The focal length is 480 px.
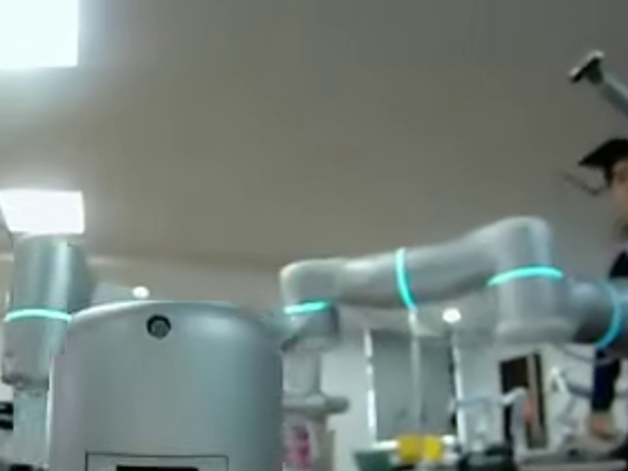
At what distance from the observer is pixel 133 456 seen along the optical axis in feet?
0.217

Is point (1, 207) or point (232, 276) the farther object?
point (232, 276)

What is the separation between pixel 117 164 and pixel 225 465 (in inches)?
116.70

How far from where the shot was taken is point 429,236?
418.7cm

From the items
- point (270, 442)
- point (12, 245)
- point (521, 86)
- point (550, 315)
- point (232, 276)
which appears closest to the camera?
point (270, 442)

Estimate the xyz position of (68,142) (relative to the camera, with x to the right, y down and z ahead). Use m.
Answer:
(-1.361, -0.592, 2.456)

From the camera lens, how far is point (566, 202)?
366.4cm

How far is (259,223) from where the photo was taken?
12.048 feet

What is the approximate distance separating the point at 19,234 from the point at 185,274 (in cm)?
161.4

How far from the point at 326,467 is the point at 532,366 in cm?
380.9

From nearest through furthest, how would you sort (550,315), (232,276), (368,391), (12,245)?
(550,315) → (12,245) → (232,276) → (368,391)

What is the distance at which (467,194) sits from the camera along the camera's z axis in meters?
3.543

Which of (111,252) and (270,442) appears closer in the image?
(270,442)

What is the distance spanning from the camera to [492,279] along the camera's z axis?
70.4 centimetres

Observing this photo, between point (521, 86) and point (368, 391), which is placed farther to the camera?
point (368, 391)

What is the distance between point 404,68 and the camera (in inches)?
92.30

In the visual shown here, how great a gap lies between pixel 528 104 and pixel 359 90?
105.0cm

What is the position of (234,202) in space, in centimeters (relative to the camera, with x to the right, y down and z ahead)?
(-56.0, -23.4, 338.0)

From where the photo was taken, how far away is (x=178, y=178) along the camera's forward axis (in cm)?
300.4

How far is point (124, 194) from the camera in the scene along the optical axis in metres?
3.048

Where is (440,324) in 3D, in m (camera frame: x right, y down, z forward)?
(1.527, 0.960, 5.441)

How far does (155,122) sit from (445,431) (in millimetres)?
4415

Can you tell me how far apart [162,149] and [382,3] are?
1525 millimetres
